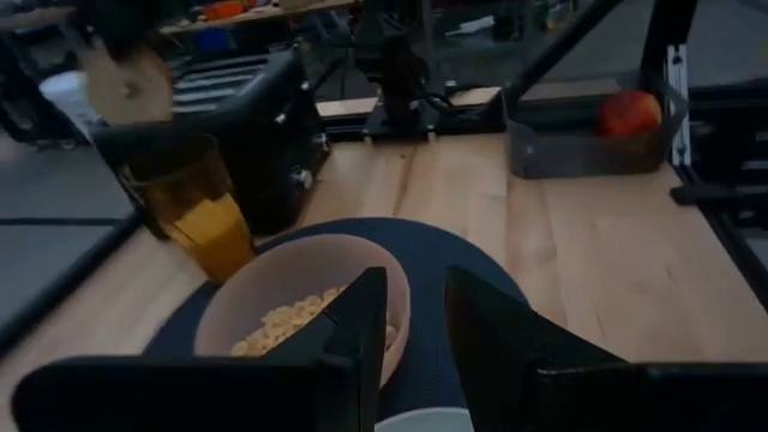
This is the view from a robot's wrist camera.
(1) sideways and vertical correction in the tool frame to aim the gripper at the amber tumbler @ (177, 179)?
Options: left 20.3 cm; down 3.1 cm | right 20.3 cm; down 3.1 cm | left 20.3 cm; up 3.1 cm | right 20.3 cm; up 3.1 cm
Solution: left 20.3 cm; down 3.1 cm
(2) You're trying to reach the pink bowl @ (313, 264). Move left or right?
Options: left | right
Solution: left
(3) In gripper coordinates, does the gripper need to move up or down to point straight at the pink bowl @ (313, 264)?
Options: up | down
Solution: down
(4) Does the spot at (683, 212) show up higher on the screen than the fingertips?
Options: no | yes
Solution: yes
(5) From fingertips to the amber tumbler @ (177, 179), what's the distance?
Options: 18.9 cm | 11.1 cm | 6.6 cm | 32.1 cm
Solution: 32.1 cm
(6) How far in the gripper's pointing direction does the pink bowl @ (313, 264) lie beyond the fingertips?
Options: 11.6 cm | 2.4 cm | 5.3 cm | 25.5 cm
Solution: 25.5 cm
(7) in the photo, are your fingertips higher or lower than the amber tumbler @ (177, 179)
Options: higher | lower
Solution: lower
